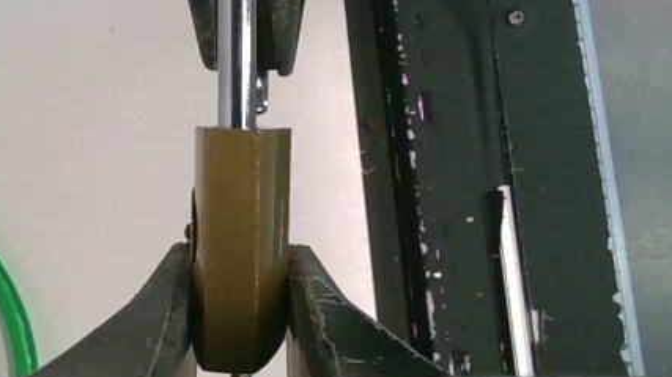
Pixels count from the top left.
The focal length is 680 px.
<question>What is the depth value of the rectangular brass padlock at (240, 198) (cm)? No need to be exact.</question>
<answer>About 11 centimeters from the camera.</answer>
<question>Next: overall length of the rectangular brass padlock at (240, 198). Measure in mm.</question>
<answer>It measures roughly 39 millimeters.</answer>
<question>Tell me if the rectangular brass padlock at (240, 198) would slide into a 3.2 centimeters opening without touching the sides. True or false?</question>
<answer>True.</answer>
